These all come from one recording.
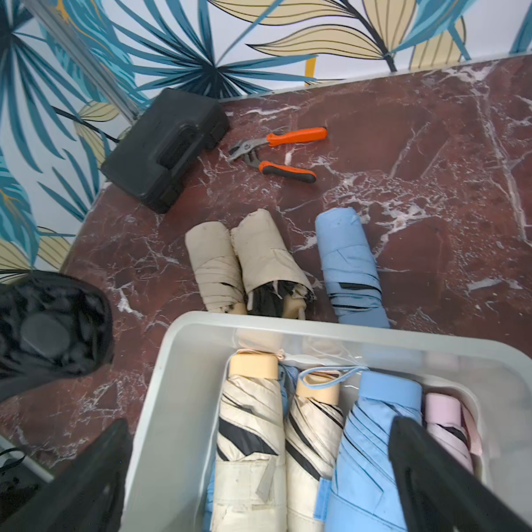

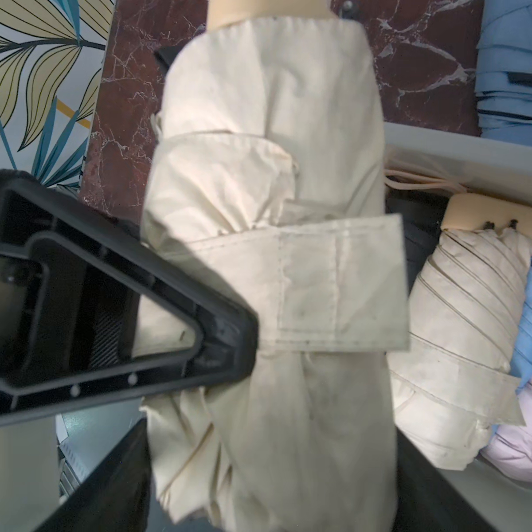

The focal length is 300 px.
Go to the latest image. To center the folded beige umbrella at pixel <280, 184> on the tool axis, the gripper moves 0.4 centimeters to the right and 7.1 centimeters up.
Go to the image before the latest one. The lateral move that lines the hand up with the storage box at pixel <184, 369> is 7.9 centimeters to the left.
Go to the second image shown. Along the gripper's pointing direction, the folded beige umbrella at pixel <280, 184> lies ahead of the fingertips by 1.2 centimeters.
